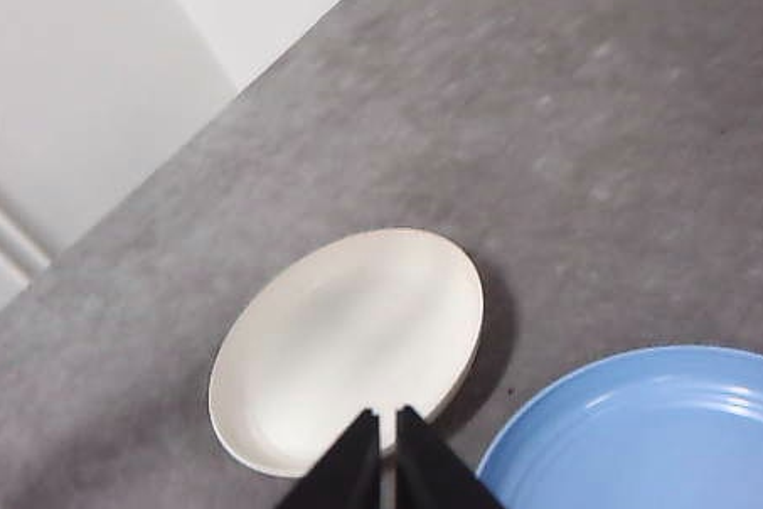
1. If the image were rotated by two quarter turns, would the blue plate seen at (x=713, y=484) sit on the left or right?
Left.
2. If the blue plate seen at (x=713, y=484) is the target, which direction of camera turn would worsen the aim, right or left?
Left.
